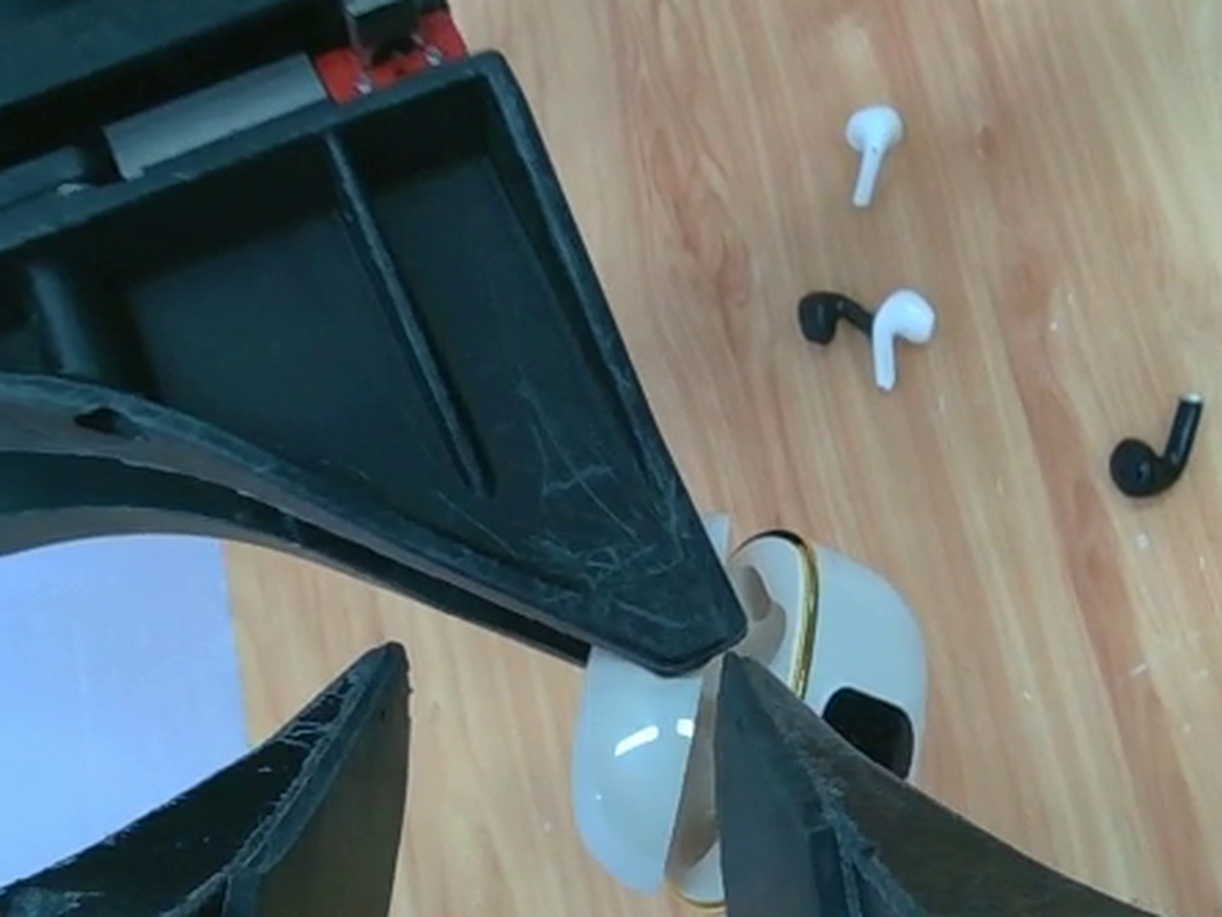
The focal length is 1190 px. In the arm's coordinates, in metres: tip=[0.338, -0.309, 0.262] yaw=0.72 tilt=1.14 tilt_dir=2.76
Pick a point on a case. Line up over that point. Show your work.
Case: at (844, 649)
Spot straight below the gripper: (614, 671)
Offset right in the picture ≈ 0.020 m
Offset up in the picture ≈ 0.003 m
Picture right, in the arm's axes = (cos(yaw), sin(yaw)) = (cos(0.72), sin(0.72)) = (0.752, 0.659)
Picture up, in the arm's axes = (-sin(yaw), cos(yaw)) = (-0.659, 0.752)
Move = offset right · picture right + offset up · picture up = 0.020 · (0.752, 0.659) + 0.003 · (-0.659, 0.752) = (0.013, 0.015) m
Goal = tip + move = (0.338, -0.309) + (0.013, 0.015) = (0.351, -0.294) m
Distance to move = √(0.013² + 0.015²) = 0.01985 m
Lined up before the move (within 0.02 m)? 0.01985 < 0.02, so yes
